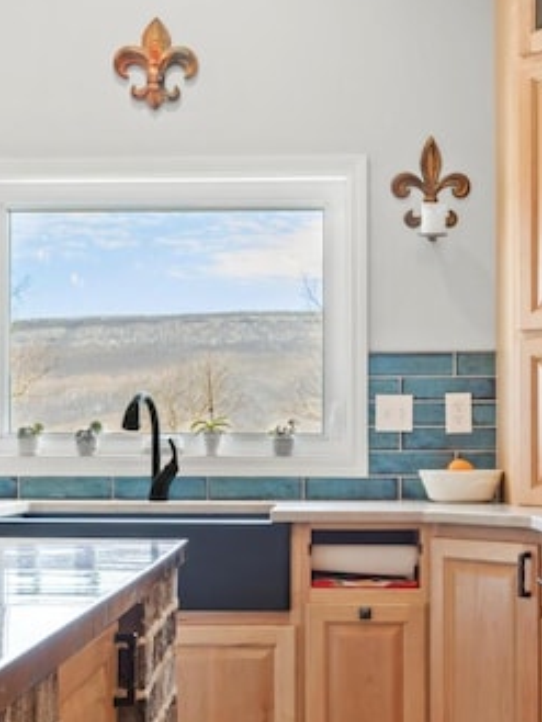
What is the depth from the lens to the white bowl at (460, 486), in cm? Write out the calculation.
Edges: (419, 482), (501, 484)
Actual size across the view ≈ 22.8 cm
Size in the image = sqrt((501 - 419)^2 + (484 - 482)^2) = 82 px
Focal length ≈ 1370 px
Depth = focal length * actual size / size in the image = 1370 * 22.8 / 82 = 380.9 cm
